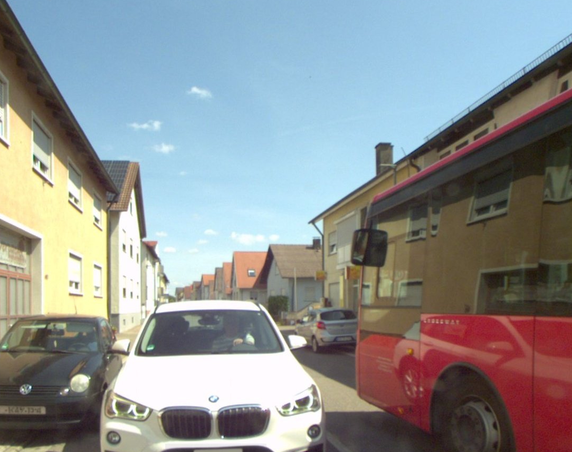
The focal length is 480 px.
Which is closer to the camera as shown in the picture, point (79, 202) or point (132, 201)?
point (79, 202)

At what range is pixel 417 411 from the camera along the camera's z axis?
4.75 meters

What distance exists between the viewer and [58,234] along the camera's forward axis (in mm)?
13395

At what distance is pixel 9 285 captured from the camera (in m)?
9.96

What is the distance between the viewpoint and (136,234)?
33.9 m

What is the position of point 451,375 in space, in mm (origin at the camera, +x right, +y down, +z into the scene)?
(1377, 1292, 4196)

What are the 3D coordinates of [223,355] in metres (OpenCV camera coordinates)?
(-0.75, 1.50, 5.37)

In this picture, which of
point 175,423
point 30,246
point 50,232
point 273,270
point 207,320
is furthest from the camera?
point 273,270

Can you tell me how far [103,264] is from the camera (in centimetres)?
2051

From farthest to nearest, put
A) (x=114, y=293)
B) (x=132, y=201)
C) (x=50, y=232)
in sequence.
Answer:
(x=132, y=201), (x=114, y=293), (x=50, y=232)

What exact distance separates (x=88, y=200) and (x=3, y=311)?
889cm

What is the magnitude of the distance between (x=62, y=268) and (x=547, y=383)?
13343mm

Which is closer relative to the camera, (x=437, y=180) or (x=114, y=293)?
(x=437, y=180)

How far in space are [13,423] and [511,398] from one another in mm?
4708

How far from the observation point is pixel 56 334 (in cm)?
616

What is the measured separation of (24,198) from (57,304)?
368 cm

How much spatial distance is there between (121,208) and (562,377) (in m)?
25.2

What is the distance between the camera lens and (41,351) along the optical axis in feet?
24.1

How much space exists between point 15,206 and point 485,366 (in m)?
9.86

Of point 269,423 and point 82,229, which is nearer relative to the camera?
point 269,423

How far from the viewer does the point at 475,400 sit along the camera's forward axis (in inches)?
168

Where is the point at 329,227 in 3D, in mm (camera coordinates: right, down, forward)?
(2255, 215, 29042)

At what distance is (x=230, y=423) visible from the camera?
10.5 ft
